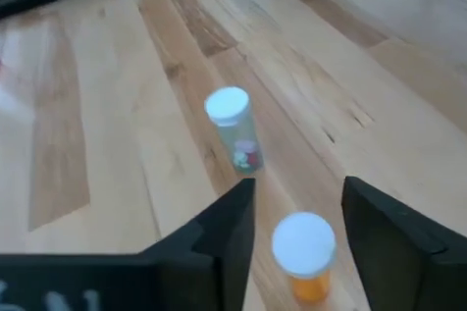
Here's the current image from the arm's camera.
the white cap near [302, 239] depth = 132mm
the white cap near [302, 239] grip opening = 26mm
